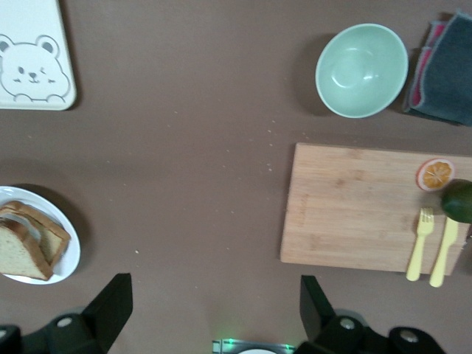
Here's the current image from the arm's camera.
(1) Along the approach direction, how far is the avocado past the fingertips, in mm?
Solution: Roughly 275 mm.
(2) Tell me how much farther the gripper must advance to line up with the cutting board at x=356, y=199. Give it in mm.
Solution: Roughly 329 mm.
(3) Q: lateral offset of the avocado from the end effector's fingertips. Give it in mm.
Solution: Right 354 mm.
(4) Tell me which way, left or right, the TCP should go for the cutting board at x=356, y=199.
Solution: Right.
